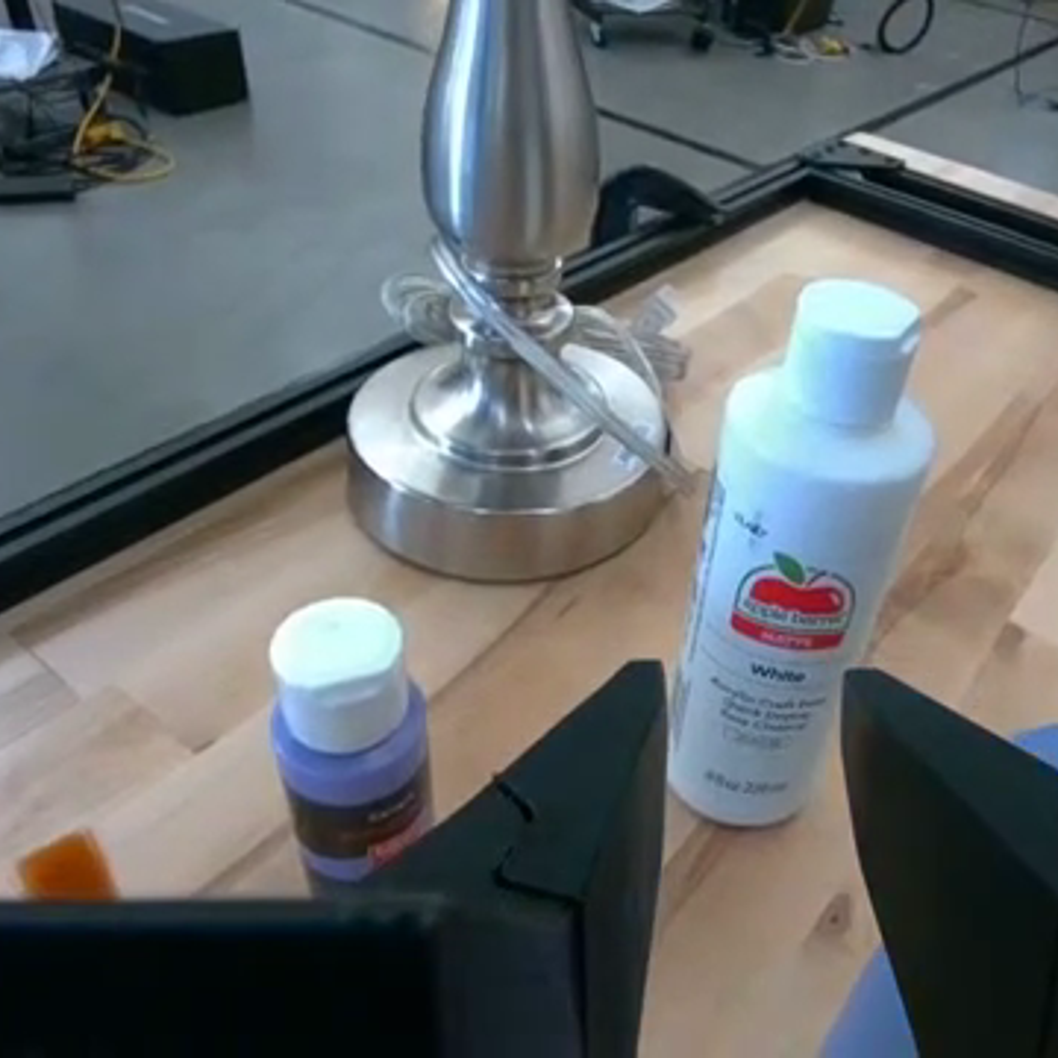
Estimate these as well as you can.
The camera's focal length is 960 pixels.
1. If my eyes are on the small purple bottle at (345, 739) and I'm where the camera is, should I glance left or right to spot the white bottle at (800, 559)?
right
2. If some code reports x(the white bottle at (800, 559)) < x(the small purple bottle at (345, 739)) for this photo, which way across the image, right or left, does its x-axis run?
left
